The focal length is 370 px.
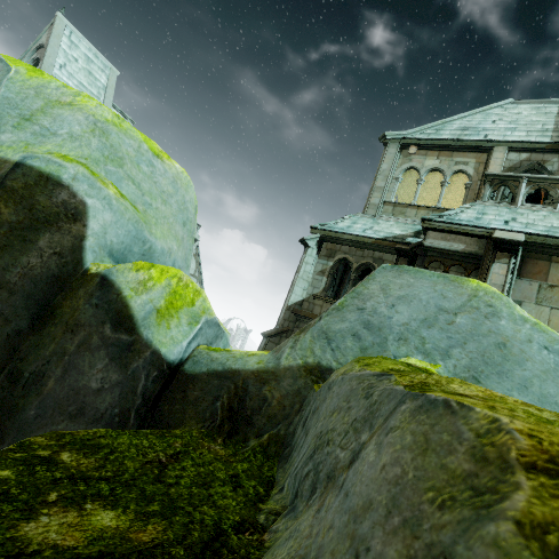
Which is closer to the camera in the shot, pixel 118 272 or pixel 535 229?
pixel 118 272

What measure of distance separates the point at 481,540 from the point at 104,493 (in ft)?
3.97

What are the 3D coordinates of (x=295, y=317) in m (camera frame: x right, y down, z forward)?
(0.67, 1.51, 14.73)

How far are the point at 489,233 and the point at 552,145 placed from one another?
6.65 m

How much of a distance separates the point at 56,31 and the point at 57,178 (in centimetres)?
3337

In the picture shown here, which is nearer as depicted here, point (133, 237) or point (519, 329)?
point (519, 329)

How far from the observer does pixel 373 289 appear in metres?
2.61

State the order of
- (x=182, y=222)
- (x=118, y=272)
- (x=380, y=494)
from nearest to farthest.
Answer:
(x=380, y=494) < (x=118, y=272) < (x=182, y=222)

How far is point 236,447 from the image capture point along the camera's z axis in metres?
2.09

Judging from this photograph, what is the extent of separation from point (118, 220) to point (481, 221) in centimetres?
1065

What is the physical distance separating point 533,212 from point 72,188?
12241mm

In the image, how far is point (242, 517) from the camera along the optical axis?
4.34 feet

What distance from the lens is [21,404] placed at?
2.20m

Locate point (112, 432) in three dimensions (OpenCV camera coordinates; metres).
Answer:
(-0.82, 0.76, 1.86)

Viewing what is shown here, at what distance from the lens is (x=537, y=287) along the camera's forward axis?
31.2 feet

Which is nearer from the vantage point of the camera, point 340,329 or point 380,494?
point 380,494

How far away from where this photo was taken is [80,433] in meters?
1.73

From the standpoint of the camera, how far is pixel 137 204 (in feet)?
11.0

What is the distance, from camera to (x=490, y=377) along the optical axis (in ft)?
6.91

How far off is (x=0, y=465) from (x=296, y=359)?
1.59m

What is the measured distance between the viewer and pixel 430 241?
36.1 feet

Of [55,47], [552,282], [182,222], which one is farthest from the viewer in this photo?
[55,47]

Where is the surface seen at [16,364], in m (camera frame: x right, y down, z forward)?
(-1.63, 0.52, 2.34)
